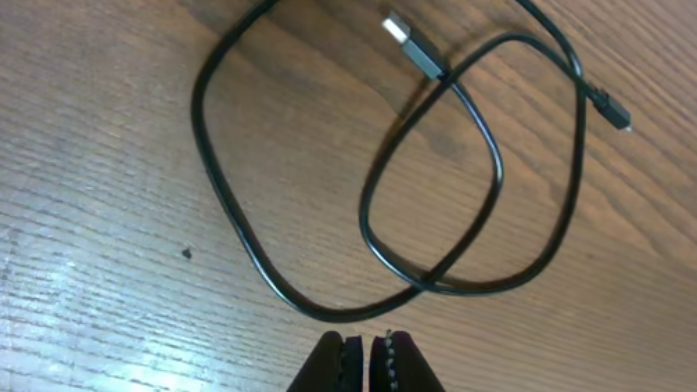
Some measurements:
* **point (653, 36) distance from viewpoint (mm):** 249
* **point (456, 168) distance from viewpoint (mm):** 221
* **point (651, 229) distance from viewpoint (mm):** 272
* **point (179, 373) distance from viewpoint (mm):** 192
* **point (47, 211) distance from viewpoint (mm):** 169
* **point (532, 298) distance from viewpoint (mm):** 249
